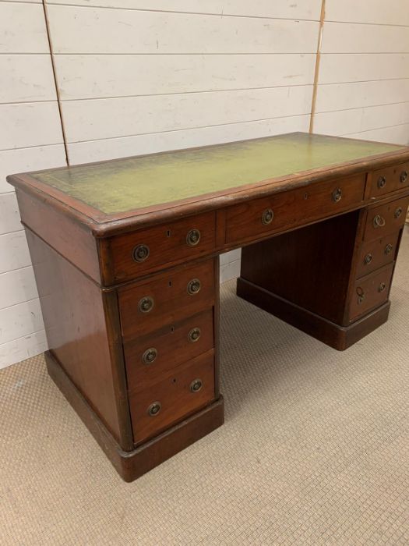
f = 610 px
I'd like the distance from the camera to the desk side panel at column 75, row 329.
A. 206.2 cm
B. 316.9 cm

A

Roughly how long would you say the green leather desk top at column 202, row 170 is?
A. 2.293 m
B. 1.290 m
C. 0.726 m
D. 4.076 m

B

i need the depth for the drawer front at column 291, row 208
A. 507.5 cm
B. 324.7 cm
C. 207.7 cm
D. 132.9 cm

C

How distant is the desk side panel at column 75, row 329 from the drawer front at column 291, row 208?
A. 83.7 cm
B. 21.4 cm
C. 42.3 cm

A

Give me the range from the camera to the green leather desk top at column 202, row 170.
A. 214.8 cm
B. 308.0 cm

A

